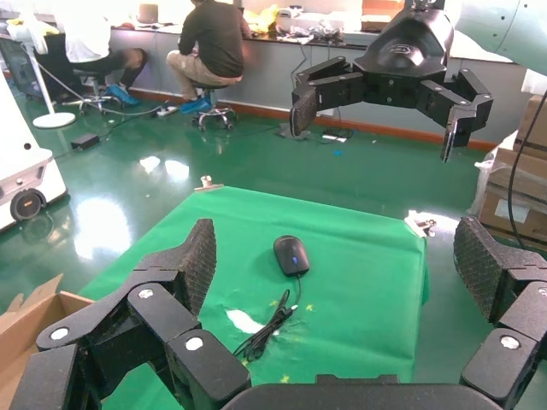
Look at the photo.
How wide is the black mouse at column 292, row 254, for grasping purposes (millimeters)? Around 58 millimeters, I'd say.
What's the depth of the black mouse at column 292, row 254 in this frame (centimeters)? Looks like 72.4 centimeters.
